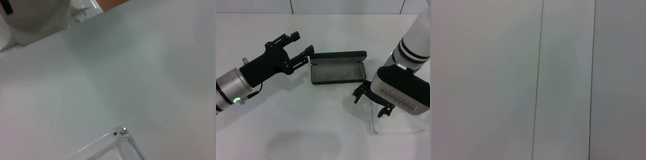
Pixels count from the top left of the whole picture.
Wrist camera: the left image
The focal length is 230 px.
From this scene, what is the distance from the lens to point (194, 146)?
243mm

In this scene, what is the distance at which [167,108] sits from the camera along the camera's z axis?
9.60 inches

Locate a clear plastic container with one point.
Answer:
[120,132]

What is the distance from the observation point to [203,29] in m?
0.269

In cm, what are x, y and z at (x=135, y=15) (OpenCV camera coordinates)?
(3.1, -7.1, 26.0)

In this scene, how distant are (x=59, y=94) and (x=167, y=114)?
0.368 feet

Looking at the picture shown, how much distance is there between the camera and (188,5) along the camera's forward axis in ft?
0.897

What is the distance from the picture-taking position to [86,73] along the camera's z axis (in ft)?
0.781

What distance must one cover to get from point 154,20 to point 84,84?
10.7 centimetres

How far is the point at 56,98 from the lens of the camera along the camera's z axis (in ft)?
0.756

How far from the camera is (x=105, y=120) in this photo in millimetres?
233

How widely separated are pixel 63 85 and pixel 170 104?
11.2 cm

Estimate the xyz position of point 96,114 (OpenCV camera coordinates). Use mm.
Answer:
(-10, 34, 233)

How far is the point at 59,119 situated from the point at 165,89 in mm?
113

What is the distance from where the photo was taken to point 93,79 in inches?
9.36
